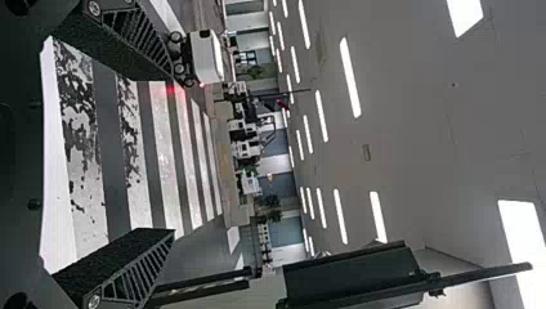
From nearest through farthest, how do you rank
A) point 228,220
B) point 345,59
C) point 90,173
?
point 90,173 → point 345,59 → point 228,220

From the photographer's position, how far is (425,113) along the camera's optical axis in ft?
8.53

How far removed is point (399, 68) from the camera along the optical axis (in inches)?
115.08

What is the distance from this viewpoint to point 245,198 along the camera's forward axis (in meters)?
9.63

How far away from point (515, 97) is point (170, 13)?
4611 mm

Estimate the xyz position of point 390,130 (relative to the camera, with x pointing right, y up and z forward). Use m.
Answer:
(1.358, 0.271, 3.344)

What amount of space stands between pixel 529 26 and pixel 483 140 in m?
0.75

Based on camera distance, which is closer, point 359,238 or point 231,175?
point 359,238

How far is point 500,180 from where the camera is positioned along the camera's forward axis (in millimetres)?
1865

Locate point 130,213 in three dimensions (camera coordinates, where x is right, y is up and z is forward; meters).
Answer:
(-1.214, -0.496, 2.303)

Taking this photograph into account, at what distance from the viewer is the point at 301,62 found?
8077 mm

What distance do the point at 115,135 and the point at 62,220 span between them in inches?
73.20

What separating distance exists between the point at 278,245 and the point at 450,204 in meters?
12.95

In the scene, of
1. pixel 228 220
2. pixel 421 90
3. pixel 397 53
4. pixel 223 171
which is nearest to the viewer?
pixel 421 90

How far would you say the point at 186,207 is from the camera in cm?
377.3

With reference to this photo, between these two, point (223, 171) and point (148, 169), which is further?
point (223, 171)

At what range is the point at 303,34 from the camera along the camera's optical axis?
7.33m

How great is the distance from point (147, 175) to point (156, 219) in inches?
17.61

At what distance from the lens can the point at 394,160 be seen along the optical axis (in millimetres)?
3360

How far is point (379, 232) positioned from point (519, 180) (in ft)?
8.64

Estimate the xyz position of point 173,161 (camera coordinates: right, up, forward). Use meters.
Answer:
(-1.333, -0.106, 3.574)

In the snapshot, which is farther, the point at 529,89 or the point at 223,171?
the point at 223,171

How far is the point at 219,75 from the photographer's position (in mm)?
4448
